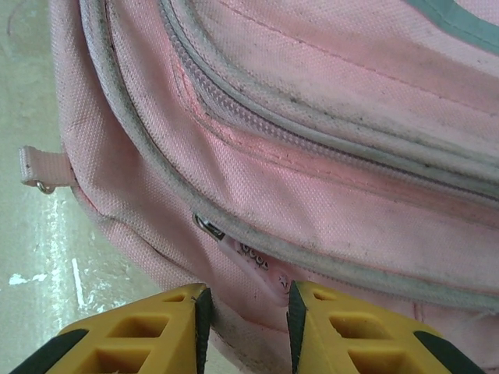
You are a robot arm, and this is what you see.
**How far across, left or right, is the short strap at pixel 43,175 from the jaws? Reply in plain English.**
The horizontal offset in the image from the tool tip to the short strap at pixel 43,175 is 61 millimetres to the left.

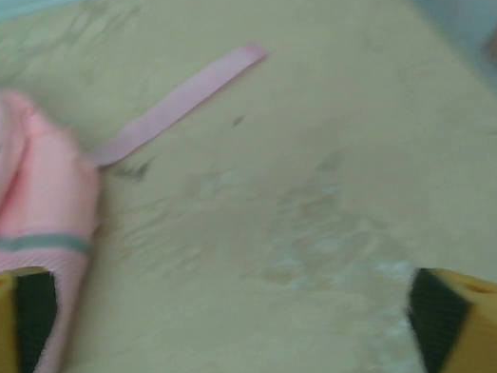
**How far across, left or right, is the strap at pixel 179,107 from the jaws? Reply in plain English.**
The horizontal offset in the image from the tool tip to the strap at pixel 179,107 is 50 millimetres to the left.

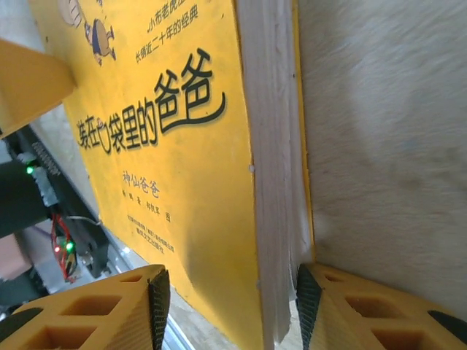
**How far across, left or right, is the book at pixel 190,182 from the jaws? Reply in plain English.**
The horizontal offset in the image from the tool tip to the book at pixel 190,182 is 14 millimetres to the left.

